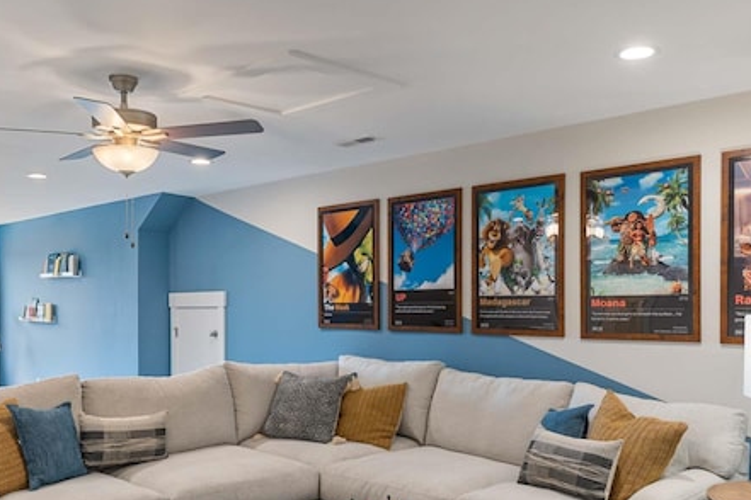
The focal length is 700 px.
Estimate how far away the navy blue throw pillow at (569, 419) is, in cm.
332.0
